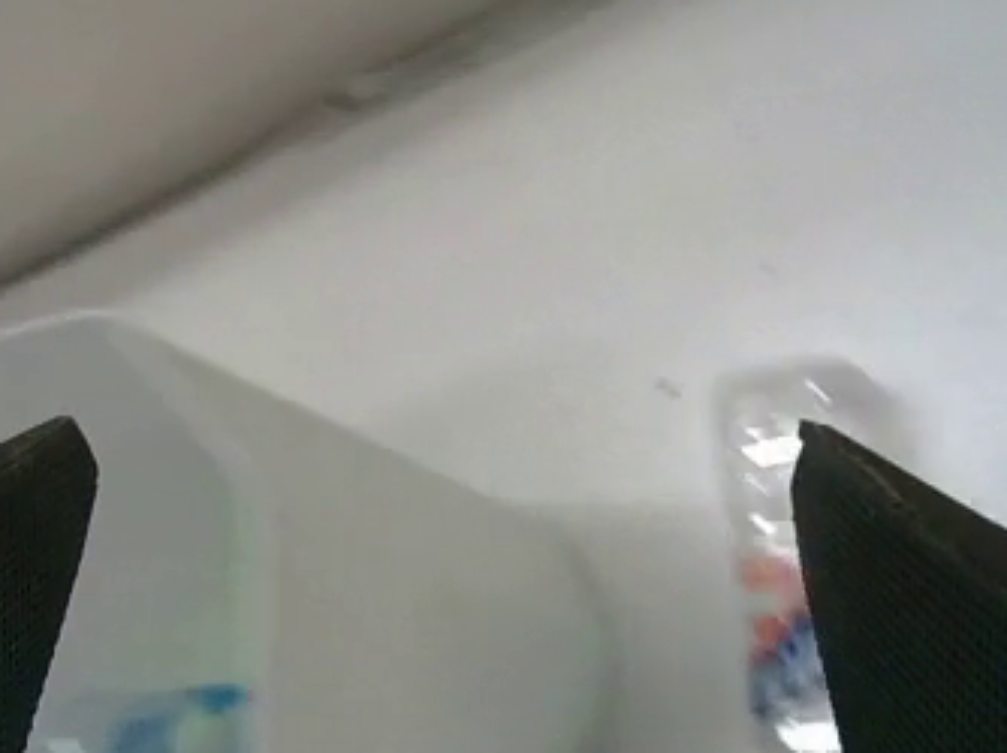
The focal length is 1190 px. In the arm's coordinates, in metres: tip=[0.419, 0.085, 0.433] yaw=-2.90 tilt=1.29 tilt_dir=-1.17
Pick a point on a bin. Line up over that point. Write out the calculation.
Bin: at (399, 637)
Spot straight below the gripper: (966, 674)
Offset right in the image ≈ -0.129 m
Offset up in the image ≈ 0.001 m
Image right, in the arm's axes = (cos(yaw), sin(yaw)) = (cos(-2.90), sin(-2.90)) = (-0.971, -0.239)
Image up, in the arm's axes = (-sin(yaw), cos(yaw)) = (0.239, -0.971)
Move = offset right · image right + offset up · image up = -0.129 · (-0.971, -0.239) + 0.001 · (0.239, -0.971) = (0.125, 0.030) m
Goal = tip + move = (0.419, 0.085) + (0.125, 0.030) = (0.544, 0.115) m
Length of the move = √(0.125² + 0.030²) = 0.129 m
Lined up already (within 0.02 m)? 0.129 ≥ 0.02, so no
